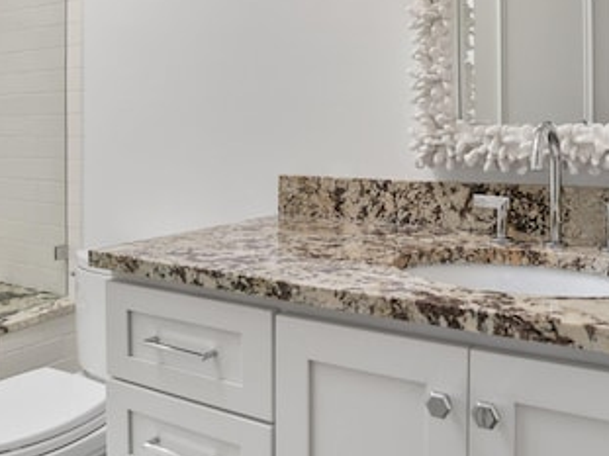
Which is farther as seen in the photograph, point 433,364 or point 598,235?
point 598,235

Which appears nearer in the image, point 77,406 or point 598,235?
point 598,235

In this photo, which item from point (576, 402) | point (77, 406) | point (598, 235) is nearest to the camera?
point (576, 402)

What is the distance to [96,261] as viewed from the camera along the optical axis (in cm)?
118

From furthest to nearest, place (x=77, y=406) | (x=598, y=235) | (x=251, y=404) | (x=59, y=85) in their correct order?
(x=59, y=85) → (x=77, y=406) → (x=598, y=235) → (x=251, y=404)

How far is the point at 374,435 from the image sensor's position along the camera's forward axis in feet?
3.09

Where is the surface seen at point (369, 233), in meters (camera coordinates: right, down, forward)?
(0.14, 0.01, 1.39)

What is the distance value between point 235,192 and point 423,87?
2.17 ft

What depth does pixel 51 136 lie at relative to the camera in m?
2.25

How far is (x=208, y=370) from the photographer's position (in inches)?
43.0

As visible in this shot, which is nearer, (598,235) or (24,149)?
(598,235)

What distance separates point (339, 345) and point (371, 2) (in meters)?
0.95

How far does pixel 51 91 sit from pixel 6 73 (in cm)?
21

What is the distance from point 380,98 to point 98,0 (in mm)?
1152

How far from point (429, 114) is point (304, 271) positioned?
0.59m

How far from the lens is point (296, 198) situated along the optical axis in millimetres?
1666

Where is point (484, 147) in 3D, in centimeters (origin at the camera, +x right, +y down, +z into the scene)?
(40, -18, 138)

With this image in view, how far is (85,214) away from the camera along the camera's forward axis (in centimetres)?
222

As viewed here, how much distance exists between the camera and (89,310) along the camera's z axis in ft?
6.18

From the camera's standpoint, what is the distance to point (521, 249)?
121cm

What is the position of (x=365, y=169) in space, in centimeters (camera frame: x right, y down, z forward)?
(15, -15, 159)

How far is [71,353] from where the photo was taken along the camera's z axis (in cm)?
231

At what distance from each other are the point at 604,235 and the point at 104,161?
1571mm
